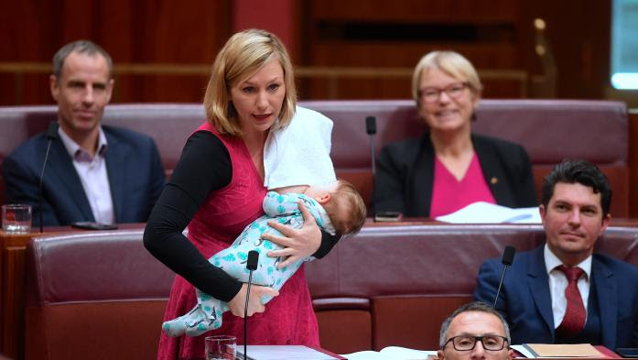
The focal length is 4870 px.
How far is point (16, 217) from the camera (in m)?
12.98
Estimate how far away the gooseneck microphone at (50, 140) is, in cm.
1337.3
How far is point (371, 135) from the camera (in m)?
13.61
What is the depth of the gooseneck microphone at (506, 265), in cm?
1252.0
